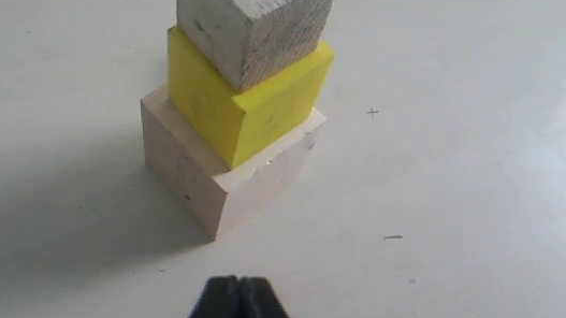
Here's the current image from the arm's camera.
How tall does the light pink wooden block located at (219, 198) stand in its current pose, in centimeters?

approx. 8.0 centimeters

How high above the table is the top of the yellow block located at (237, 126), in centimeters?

approx. 14.0 centimeters

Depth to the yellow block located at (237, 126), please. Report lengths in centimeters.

approx. 25.2 centimeters

